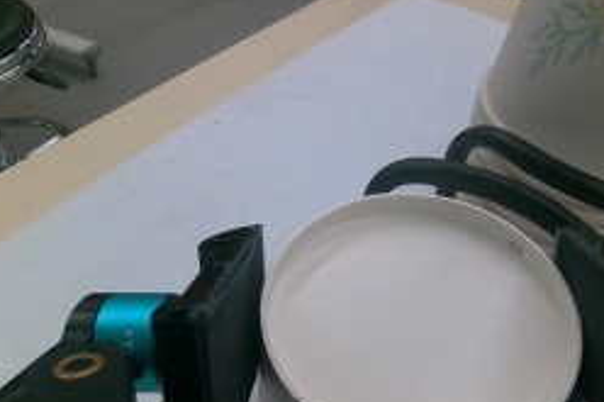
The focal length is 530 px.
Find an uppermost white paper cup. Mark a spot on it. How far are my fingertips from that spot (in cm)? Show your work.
Where the fingertips would meet: at (408, 290), depth ≈ 11.2 cm
Uppermost white paper cup: at (420, 317), depth ≈ 9.2 cm
Ahead = object depth − fingertip depth = 9.2 − 11.2 = -2.0 cm
Right of the fingertips ≈ 0.0 cm
Down from the fingertips ≈ 0.4 cm
Total distance = √(ahead² + right² + down²) = √((-2.0)² + 0.0² + 0.4²) = 2.0 cm
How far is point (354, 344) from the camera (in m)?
0.088
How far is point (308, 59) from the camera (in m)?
0.415
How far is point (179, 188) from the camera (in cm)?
30.4
